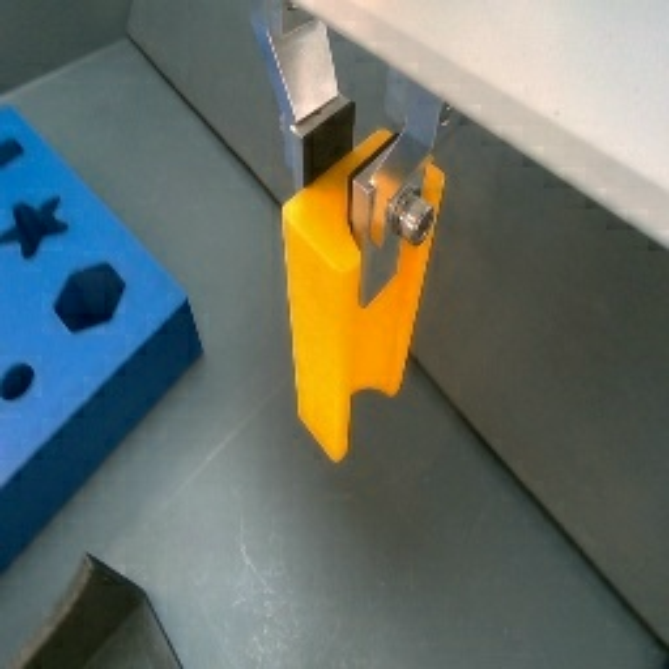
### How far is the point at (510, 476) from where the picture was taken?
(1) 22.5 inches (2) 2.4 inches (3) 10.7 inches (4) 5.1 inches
3

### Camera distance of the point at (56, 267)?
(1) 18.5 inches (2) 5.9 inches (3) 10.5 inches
3

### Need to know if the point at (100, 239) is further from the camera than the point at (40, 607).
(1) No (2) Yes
2

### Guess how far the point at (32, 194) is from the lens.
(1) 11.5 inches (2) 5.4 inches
1

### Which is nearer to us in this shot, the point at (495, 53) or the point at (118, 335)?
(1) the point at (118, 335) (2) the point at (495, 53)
2

